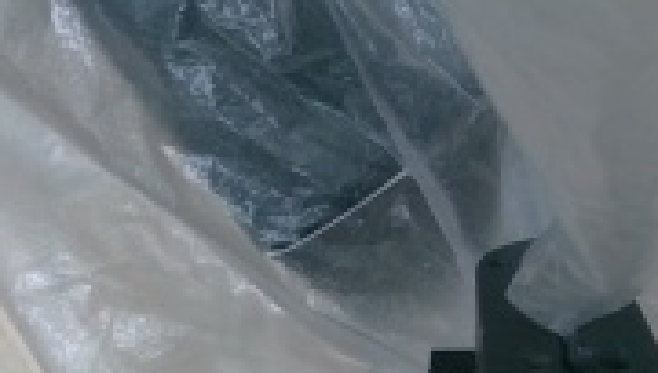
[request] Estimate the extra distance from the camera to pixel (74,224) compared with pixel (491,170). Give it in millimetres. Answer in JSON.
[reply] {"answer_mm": 27}
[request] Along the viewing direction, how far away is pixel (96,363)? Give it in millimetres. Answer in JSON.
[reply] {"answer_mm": 174}
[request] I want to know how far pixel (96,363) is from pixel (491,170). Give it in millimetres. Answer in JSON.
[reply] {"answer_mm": 92}
